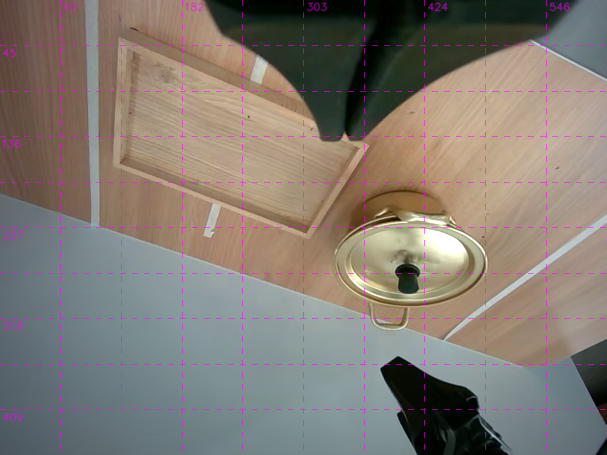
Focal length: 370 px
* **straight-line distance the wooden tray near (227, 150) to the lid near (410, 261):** 9.7 inches
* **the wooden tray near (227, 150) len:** 10.3 inches
